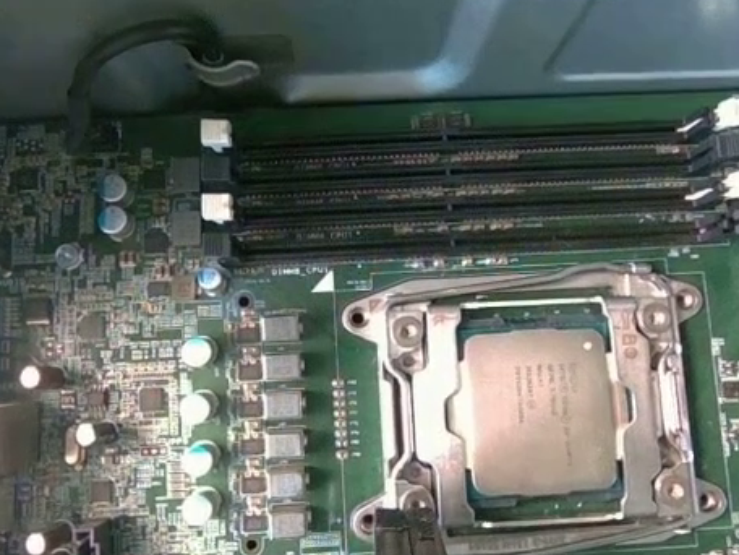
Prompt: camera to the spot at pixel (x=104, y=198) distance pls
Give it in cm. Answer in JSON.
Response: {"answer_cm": 17.6}

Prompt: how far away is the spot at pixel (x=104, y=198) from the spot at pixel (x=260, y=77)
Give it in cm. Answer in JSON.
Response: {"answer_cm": 5.5}

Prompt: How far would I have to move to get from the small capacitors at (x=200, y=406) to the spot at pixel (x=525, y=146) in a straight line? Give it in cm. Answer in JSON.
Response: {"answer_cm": 11.7}

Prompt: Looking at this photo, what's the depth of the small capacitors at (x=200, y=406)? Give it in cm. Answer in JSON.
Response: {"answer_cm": 16.9}

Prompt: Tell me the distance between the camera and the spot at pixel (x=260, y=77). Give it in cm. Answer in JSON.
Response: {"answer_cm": 17.7}

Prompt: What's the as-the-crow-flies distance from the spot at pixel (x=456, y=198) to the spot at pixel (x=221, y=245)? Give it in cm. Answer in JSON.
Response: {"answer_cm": 6.8}

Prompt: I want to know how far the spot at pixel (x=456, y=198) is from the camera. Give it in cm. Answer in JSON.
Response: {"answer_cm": 18.5}

